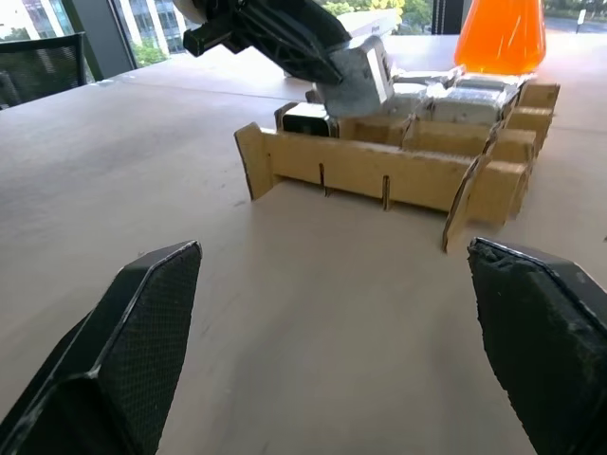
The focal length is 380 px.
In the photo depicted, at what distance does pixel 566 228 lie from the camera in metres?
0.193

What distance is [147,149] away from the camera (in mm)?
371

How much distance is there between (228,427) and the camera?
0.125 metres

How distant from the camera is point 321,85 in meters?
0.234

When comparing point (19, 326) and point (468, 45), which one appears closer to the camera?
point (19, 326)

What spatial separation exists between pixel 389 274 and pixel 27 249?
0.743 ft

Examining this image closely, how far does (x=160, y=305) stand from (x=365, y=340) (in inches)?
3.81

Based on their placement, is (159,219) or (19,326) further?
(159,219)

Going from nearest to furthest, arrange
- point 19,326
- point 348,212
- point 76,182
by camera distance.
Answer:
point 19,326, point 348,212, point 76,182

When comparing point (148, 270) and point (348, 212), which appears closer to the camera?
point (148, 270)

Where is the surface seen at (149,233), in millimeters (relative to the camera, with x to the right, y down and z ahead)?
(-96, 4, 240)

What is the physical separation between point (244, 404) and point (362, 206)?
14.5 centimetres

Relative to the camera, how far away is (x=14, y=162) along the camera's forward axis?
1.240 feet

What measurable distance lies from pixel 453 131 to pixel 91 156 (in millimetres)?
333

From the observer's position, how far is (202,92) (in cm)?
53.2

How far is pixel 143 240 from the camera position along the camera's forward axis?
0.235 m

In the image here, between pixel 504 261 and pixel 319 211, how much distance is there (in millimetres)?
161

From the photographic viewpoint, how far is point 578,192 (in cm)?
22.3

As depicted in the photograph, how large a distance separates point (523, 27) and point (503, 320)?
445 millimetres

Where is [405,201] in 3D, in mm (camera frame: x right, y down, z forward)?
(64, -15, 224)

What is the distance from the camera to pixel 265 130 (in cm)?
25.9

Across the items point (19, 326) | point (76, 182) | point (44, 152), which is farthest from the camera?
point (44, 152)

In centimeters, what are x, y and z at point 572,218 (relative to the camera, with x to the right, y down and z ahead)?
(14.7, -0.5, 20.0)
